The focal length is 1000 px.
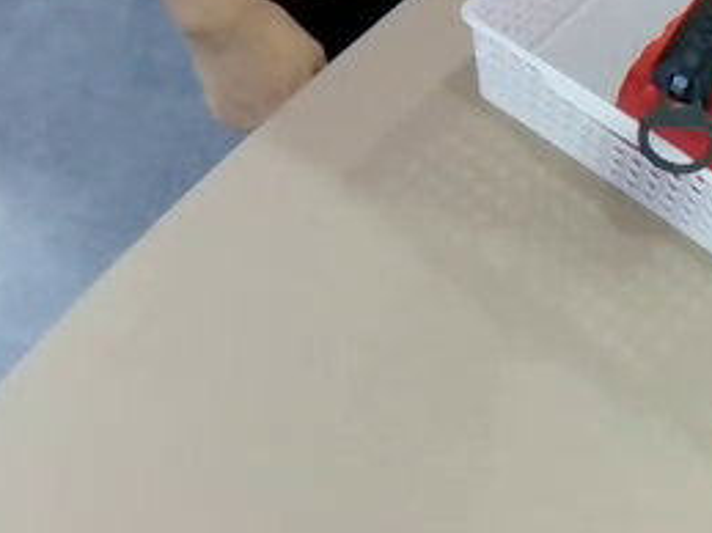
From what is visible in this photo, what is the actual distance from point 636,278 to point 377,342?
0.467ft

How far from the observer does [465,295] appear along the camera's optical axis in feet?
1.72

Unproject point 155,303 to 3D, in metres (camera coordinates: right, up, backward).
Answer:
(-0.109, -0.019, -0.535)

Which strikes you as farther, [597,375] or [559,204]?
[559,204]

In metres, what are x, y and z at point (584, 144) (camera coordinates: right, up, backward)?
(0.124, 0.068, -0.537)

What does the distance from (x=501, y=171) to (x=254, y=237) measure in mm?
143

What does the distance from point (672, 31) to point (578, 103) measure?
0.06m

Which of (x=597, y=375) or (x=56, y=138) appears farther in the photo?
(x=56, y=138)

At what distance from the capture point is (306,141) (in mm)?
575

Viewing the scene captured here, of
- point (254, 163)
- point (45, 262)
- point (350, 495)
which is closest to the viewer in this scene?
point (350, 495)

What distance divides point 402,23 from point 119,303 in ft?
0.80

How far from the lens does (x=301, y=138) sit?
0.58 m

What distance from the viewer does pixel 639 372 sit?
1.624ft

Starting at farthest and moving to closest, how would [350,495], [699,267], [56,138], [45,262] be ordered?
[56,138], [45,262], [699,267], [350,495]

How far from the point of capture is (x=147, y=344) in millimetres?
525

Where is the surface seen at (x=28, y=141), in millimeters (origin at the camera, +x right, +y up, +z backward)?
(-597, 225, -1740)

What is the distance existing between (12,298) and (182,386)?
119.1 centimetres

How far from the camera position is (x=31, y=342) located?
5.117ft

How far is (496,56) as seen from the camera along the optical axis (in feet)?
1.73

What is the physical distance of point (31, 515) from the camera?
0.49 metres

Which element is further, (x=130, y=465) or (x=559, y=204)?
(x=559, y=204)

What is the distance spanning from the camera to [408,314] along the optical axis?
52.1cm

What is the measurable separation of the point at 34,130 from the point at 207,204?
130.9 cm
